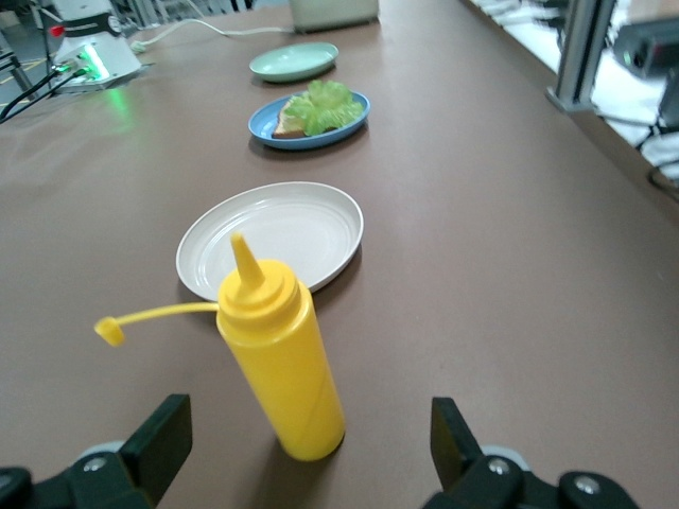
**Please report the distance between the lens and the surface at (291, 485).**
roughly 26.4 centimetres

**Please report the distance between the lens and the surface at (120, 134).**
roughly 78.1 centimetres

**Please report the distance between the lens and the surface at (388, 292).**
roughly 37.8 centimetres

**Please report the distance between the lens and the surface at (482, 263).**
roughly 39.0 centimetres

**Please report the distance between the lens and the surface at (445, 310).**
roughly 35.4 centimetres

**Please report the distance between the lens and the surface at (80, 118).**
roughly 88.8 centimetres

